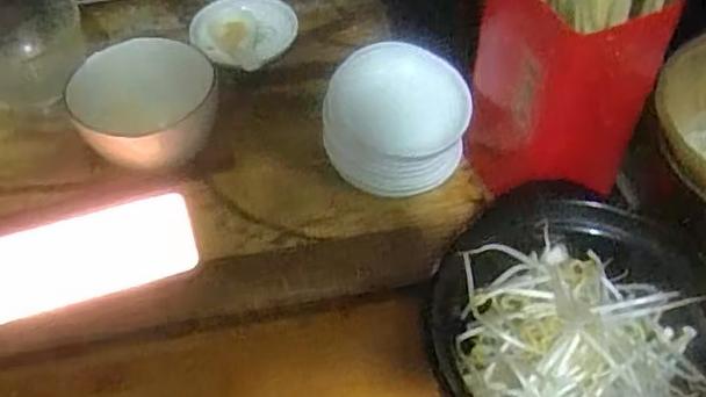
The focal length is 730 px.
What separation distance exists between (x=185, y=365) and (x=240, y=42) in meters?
0.302

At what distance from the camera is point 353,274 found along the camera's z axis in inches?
19.05

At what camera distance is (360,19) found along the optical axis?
66.5 cm

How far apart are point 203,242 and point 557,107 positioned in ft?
0.822

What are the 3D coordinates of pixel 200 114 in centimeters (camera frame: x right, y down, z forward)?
(-10.8, -6.0, 51.6)

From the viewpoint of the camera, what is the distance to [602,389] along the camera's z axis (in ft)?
1.241

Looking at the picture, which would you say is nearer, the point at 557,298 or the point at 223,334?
the point at 557,298

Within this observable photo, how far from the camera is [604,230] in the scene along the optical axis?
1.412ft

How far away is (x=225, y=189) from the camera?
535mm

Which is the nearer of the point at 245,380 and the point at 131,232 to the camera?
the point at 245,380

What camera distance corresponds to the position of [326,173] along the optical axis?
1.753 ft

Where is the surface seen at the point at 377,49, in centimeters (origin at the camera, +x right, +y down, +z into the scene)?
(1.8, -10.5, 51.3)

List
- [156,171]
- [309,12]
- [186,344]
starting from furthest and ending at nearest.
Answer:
[309,12]
[156,171]
[186,344]

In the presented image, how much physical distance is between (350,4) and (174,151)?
24.5 cm

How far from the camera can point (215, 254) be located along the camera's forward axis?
498mm

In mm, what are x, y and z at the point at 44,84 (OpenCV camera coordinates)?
(-240, -89, 566)

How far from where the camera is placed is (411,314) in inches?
18.38

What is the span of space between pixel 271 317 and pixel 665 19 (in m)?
0.295

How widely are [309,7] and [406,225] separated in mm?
259

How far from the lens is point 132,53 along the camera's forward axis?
541 mm

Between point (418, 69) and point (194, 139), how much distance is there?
0.169 metres

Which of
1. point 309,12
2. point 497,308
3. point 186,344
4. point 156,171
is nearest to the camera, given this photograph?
point 497,308

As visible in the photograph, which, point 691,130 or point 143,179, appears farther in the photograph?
point 143,179
